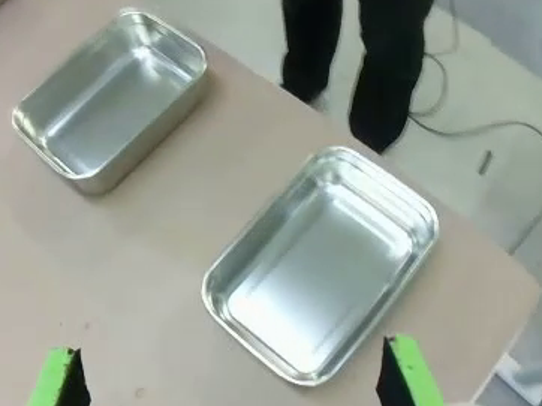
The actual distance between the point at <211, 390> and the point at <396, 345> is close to 33.5cm.
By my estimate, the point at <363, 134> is 141.1cm from the camera.
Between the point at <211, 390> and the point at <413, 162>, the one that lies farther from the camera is the point at <413, 162>.
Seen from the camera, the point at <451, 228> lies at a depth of 48.9cm.
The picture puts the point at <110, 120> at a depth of 54.3cm.
